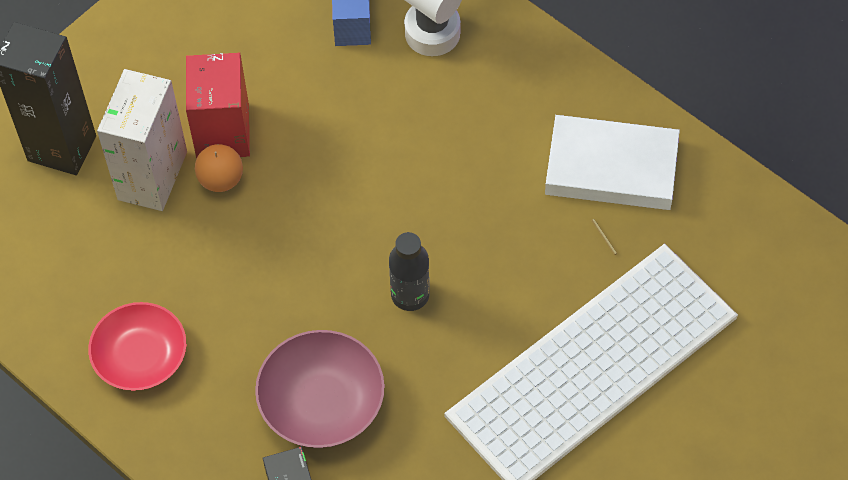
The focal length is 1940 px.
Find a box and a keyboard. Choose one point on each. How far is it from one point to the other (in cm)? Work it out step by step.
Box: at (217, 102), depth ≈ 239.6 cm
Keyboard: at (590, 367), depth ≈ 232.5 cm
Gap in the image plane ≈ 55.8 cm
Depth gap = 239.6 - 232.5 = 7.1 cm
Straight-line distance = √(gap in the image plane² + depth gap²) = √(55.8² + 7.1²) = 56.2 cm
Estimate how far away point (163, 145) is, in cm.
239.1
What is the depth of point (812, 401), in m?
2.318
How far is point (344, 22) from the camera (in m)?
2.531
